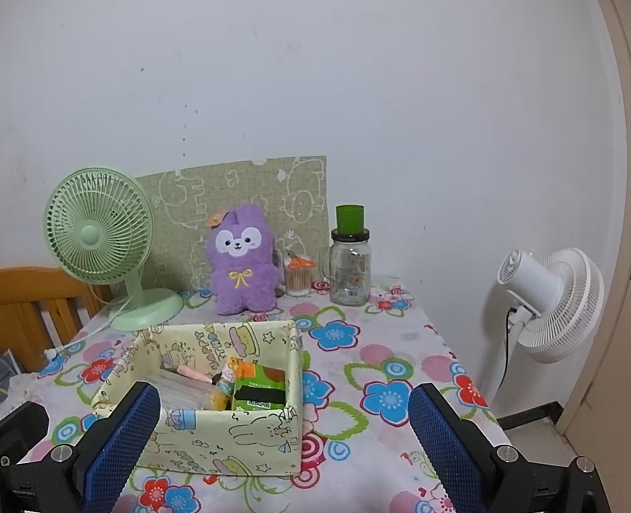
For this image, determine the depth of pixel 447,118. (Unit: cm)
The depth is 64.2 cm.
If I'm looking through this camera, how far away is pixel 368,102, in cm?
I'd estimate 62.2 cm.
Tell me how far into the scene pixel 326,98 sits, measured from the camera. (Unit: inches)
The camera is 24.2 in from pixel 326,98.
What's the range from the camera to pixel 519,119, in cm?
Around 64.7 cm.
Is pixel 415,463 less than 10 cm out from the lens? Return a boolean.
false
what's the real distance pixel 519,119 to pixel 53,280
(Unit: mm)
It comes to 1286 mm.
